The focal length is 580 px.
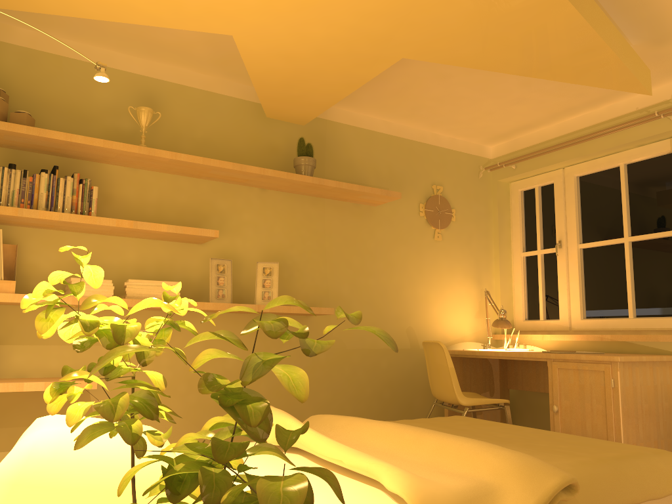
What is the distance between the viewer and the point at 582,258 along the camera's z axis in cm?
425

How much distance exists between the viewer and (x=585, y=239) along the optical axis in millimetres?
4240

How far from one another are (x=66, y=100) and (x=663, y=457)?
3213 millimetres

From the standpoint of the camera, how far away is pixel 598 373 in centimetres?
315

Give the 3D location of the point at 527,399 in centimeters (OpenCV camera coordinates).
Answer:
(144, 110, 436)

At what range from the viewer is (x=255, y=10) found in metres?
2.45

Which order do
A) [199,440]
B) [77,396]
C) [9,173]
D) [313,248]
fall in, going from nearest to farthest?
[77,396]
[9,173]
[199,440]
[313,248]

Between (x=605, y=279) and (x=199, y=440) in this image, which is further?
(x=605, y=279)

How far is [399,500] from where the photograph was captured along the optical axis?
1491 mm

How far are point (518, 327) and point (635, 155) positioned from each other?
1557 millimetres

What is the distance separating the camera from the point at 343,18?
2497 mm

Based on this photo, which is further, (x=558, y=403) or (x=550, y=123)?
(x=550, y=123)

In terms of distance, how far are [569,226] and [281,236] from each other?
2170 millimetres

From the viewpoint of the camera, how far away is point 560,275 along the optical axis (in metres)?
4.36

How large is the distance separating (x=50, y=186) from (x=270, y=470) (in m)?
1.89

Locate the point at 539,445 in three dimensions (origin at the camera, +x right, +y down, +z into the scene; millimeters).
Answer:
(719, 687, 2062)

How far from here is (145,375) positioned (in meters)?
3.21

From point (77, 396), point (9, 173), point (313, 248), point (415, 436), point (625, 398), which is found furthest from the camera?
point (313, 248)

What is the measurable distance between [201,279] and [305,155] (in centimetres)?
102

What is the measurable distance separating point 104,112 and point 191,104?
0.52 meters

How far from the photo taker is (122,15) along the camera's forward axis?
2.50 meters

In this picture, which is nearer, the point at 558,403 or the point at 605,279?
the point at 558,403

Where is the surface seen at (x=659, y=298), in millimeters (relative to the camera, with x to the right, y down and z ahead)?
(2079, 298, 3744)
